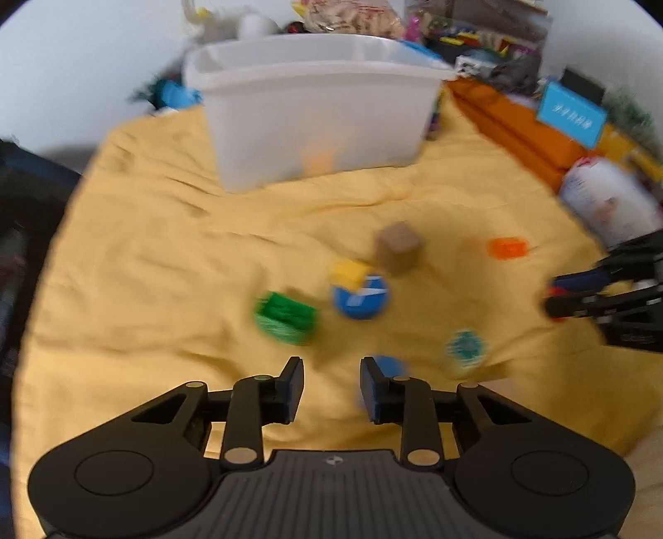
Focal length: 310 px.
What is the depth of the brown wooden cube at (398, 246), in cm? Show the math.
True size: about 3.8 cm
Edge pixels: (380, 266), (414, 230)
Apparent size = sqrt((414 - 380)^2 + (266 - 230)^2) = 50 px
Distance from the camera = focal length * true size / apparent size = 310 * 3.8 / 50 = 23.6 cm
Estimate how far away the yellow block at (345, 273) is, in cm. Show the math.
True size: about 2.5 cm
Edge pixels: (332, 268), (365, 280)
Apparent size = sqrt((365 - 332)^2 + (280 - 268)^2) = 35 px
Distance from the camera = focal length * true size / apparent size = 310 * 2.5 / 35 = 22.1 cm
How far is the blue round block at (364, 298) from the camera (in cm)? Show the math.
True size: about 3.9 cm
Edge pixels: (337, 307), (388, 291)
Apparent size = sqrt((388 - 337)^2 + (307 - 291)^2) = 53 px
Distance from the camera = focal length * true size / apparent size = 310 * 3.9 / 53 = 22.8 cm
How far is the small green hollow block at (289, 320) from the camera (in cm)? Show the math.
True size: about 3.9 cm
Edge pixels: (256, 307), (312, 330)
Apparent size = sqrt((312 - 256)^2 + (330 - 307)^2) = 61 px
Distance from the camera = focal length * true size / apparent size = 310 * 3.9 / 61 = 19.8 cm
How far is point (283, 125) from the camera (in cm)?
25.0
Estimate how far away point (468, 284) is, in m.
0.23
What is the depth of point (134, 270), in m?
0.22
